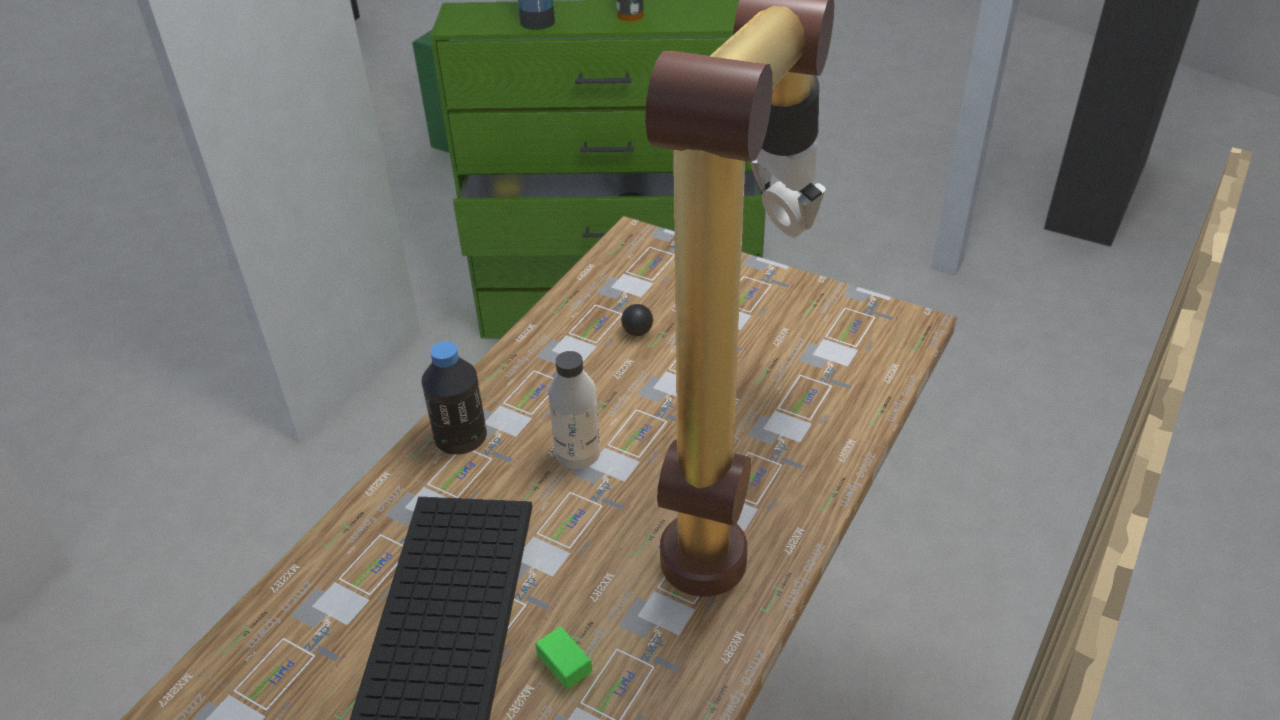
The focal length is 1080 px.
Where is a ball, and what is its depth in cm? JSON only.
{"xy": [637, 319], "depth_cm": 140.7}
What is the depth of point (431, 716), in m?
1.011
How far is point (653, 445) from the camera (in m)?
1.287
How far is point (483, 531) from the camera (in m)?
1.178
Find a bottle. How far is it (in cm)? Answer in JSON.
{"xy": [453, 401], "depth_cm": 122.7}
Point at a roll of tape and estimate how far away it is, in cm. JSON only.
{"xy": [783, 209], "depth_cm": 122.1}
